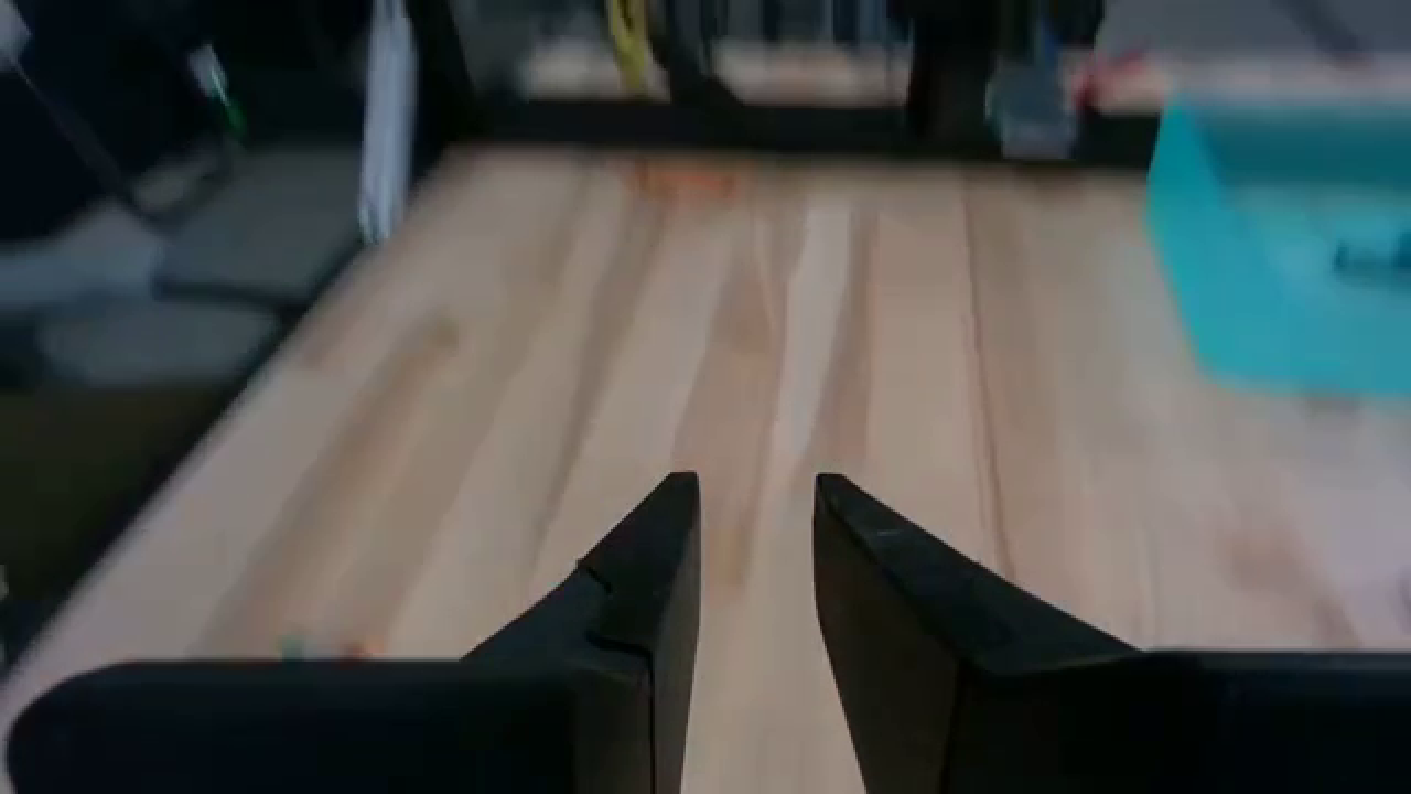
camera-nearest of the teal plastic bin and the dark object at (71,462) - The dark object
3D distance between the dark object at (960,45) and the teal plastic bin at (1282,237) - 0.22 m
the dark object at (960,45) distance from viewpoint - 0.44 m
